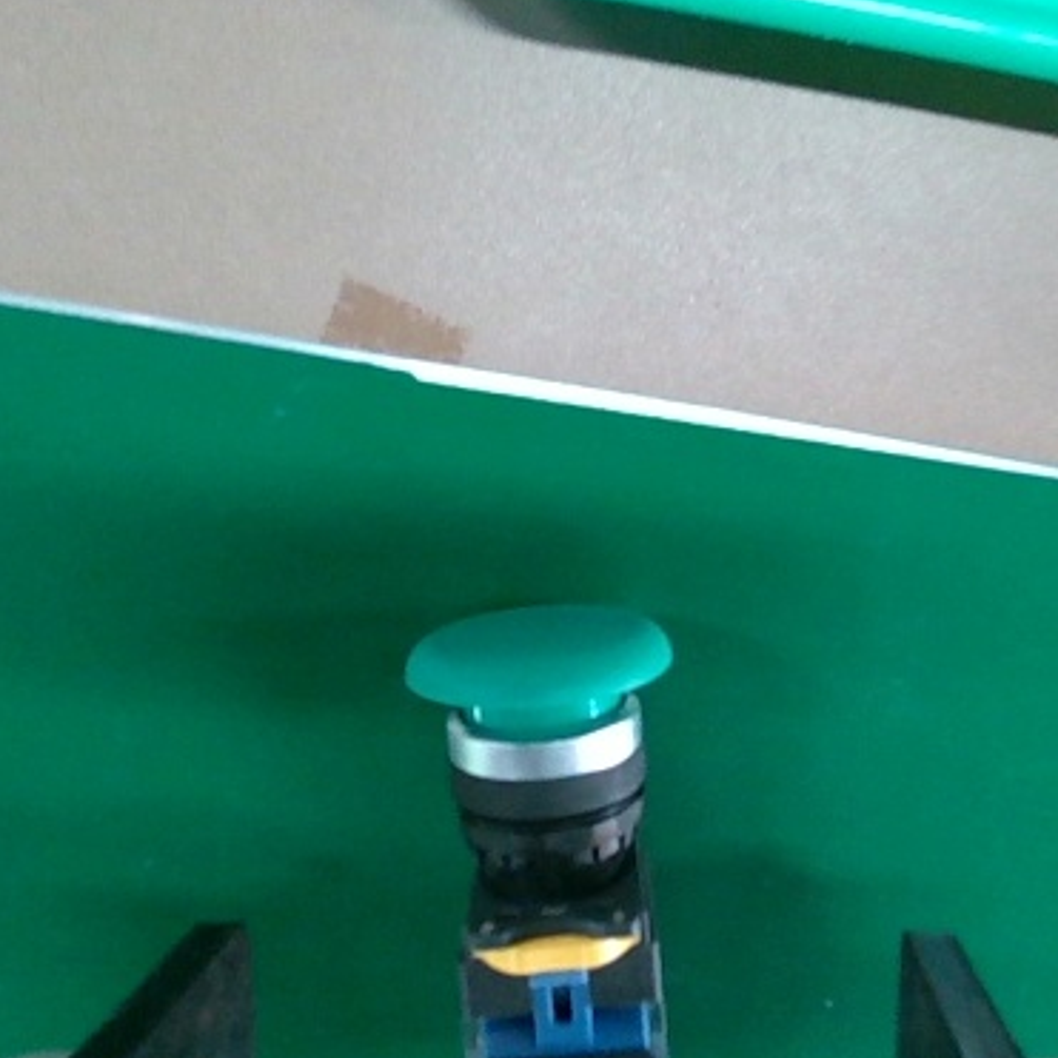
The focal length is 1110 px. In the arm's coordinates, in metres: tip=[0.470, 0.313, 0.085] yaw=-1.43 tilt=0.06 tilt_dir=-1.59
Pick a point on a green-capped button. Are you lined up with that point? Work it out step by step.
Green-capped button: at (548, 871)
Going straight down, the gripper lands at: (584, 959)
Gap right in the picture ≈ -0.004 m
Gap up in the picture ≈ 0.019 m
Picture right, in the arm's axes = (cos(yaw), sin(yaw)) = (cos(-1.43), sin(-1.43)) = (0.140, -0.990)
Picture up, in the arm's axes = (-sin(yaw), cos(yaw)) = (0.990, 0.140)
Move = gap right × picture right + gap up × picture up = -0.004 × (0.140, -0.990) + 0.019 × (0.990, 0.140) = (0.018, 0.007) m
Goal = tip + move = (0.470, 0.313) + (0.018, 0.007) = (0.488, 0.320) m
Length of the move = √(0.018² + 0.007²) = 0.019 m
Lined up (within 0.02 m)? 0.019 < 0.02, so yes
